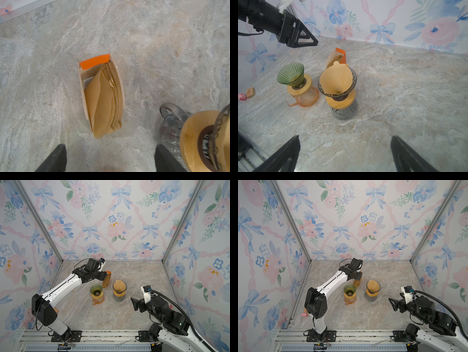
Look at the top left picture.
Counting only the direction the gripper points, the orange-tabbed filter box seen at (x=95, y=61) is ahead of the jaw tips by 0.15 metres.
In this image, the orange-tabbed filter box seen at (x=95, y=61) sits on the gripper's left.
